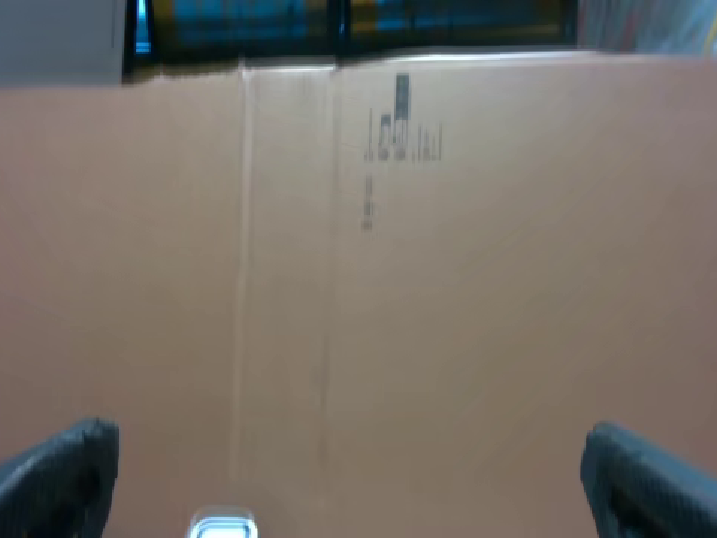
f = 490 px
point-to-point distance the spot at (492, 259)–the spot at (300, 44) (centimetres): 147.0
the spot at (453, 150) depth (centimetres): 67.1
the spot at (300, 44) camera range (centimetres): 180.3
depth of the spot at (641, 123) (centimetres): 62.1
Distance (the spot at (659, 386), the spot at (646, 93)) (centimetres): 37.2
the spot at (453, 150) ↔ the spot at (641, 123) distance (centimetres): 23.9
the spot at (492, 259) z-depth (centimetres): 65.5
